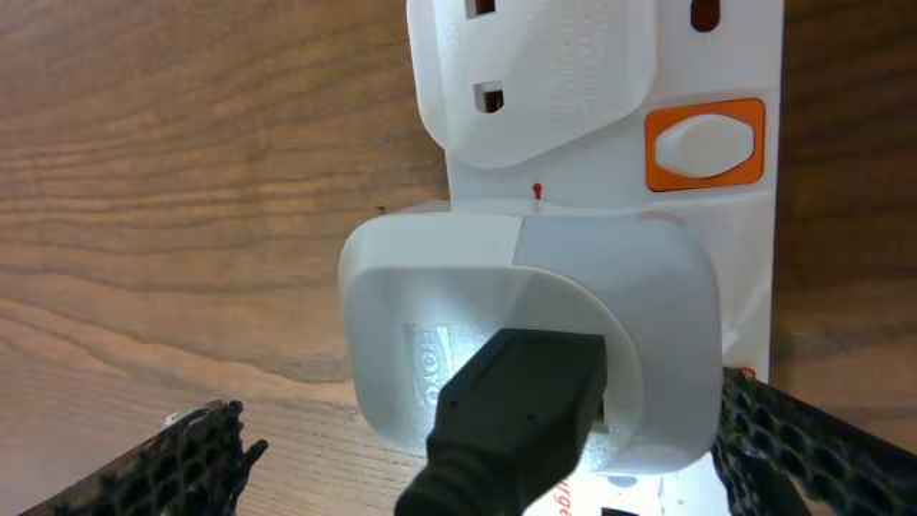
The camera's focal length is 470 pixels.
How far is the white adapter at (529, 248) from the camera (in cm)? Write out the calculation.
Actual size ≈ 8.3 cm
Opposite edges: (348, 241), (770, 259)
Apparent size = √((770 - 348)² + (259 - 241)²) = 422 px
Depth = focal length × actual size / apparent size = 470 × 8.3 / 422 = 9.2 cm
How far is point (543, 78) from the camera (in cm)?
9.0
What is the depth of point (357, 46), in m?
0.14
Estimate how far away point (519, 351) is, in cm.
6.3
